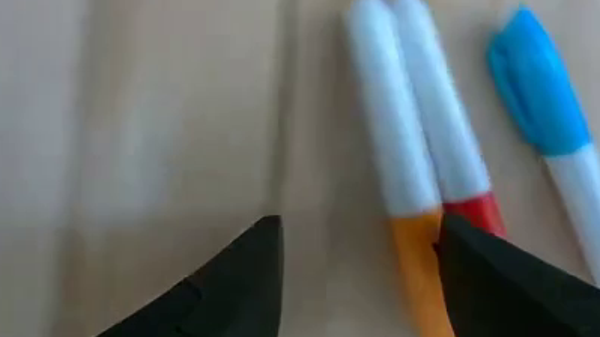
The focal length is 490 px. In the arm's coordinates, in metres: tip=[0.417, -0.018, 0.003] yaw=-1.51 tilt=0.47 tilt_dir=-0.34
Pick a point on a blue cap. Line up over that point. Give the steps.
Blue cap: at (528, 69)
Going straight down, the gripper lands at: (358, 239)
Error right in the image ≈ 0.041 m
Error up in the image ≈ 0.042 m
Image right, in the arm's axes = (cos(yaw), sin(yaw)) = (cos(-1.51), sin(-1.51)) = (0.061, -0.998)
Image up, in the arm's axes = (-sin(yaw), cos(yaw)) = (0.998, 0.061)
Move = error right × image right + error up × image up = 0.041 × (0.061, -0.998) + 0.042 × (0.998, 0.061) = (0.044, -0.038) m
Target = tip + move = (0.417, -0.018) + (0.044, -0.038) = (0.461, -0.056) m
Distance to move = √(0.044² + (-0.038)²) = 0.058 m
Lined up before moving (within 0.02 m)? 0.058 ≥ 0.02, so no
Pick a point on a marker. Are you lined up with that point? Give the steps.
Marker: at (402, 155)
Going straight down, the gripper lands at: (358, 239)
Error right in the image ≈ 0.007 m
Error up in the image ≈ 0.021 m
Image right, in the arm's axes = (cos(yaw), sin(yaw)) = (cos(-1.51), sin(-1.51)) = (0.061, -0.998)
Image up, in the arm's axes = (-sin(yaw), cos(yaw)) = (0.998, 0.061)
Move = error right × image right + error up × image up = 0.007 × (0.061, -0.998) + 0.021 × (0.998, 0.061) = (0.021, -0.006) m
Target = tip + move = (0.417, -0.018) + (0.021, -0.006) = (0.438, -0.024) m
Distance to move = √(0.021² + (-0.006)²) = 0.022 m
Lined up (within 0.02 m)? 0.022 ≥ 0.02, so no
